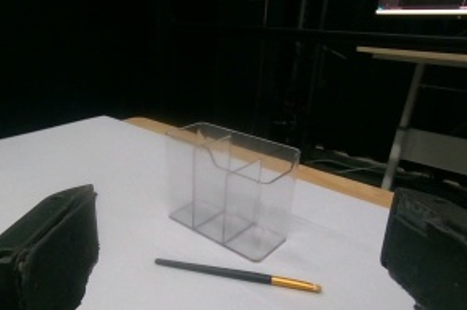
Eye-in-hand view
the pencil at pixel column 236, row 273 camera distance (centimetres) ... 32.0
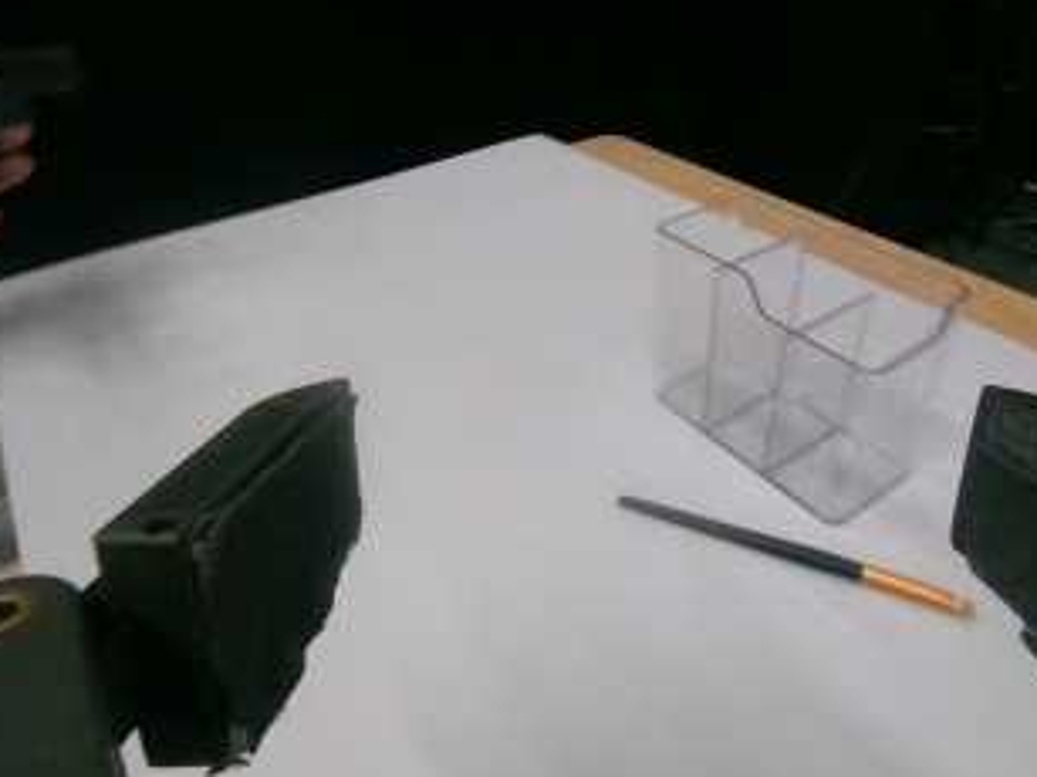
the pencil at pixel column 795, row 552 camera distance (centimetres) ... 31.4
